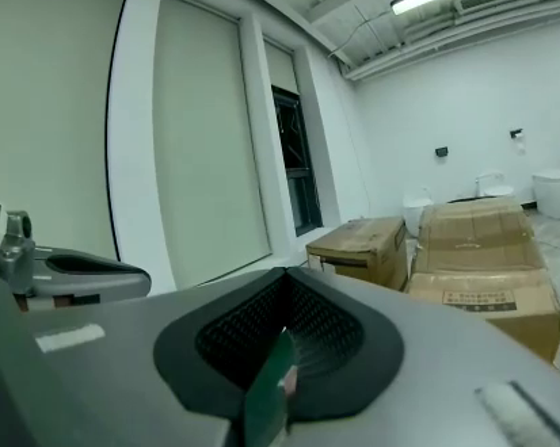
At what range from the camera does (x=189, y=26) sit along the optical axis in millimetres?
983

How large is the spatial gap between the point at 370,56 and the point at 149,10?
3158 millimetres

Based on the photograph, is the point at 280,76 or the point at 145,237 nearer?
the point at 145,237

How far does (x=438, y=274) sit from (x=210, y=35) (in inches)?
82.80

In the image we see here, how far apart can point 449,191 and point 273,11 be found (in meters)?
3.106

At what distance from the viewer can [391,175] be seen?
273.4cm

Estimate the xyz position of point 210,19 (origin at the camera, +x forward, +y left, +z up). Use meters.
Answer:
(1.091, 0.598, 1.605)

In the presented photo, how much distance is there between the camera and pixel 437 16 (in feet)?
4.237

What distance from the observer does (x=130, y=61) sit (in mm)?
677

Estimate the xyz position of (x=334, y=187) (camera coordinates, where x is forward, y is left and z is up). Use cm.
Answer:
(199.8, -54.6, 34.9)

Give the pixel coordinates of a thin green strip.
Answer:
[265, 405]

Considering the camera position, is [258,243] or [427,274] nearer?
[427,274]

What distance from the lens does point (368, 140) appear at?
9.208ft

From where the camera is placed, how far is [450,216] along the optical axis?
0.841 metres

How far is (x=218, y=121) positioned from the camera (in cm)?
125.6

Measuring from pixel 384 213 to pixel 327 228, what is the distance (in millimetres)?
1346

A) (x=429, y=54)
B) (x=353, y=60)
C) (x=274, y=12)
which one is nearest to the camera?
(x=274, y=12)

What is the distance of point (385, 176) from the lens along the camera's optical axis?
2793 mm
